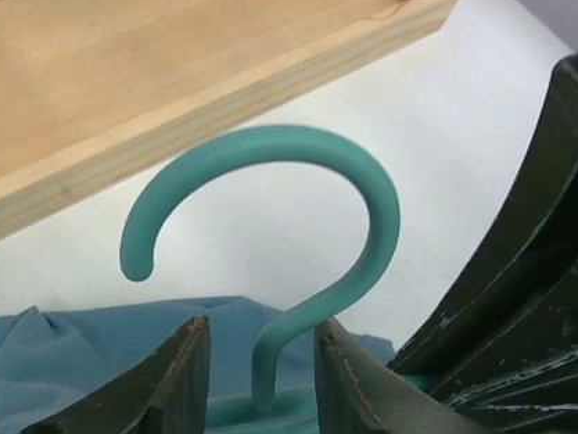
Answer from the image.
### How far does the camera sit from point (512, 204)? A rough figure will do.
14 centimetres or so.

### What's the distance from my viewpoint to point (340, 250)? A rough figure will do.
46 centimetres, roughly.

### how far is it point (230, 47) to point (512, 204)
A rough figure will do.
Approximately 43 centimetres.

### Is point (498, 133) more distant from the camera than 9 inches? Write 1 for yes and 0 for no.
1

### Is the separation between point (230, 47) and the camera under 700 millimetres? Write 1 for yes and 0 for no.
1

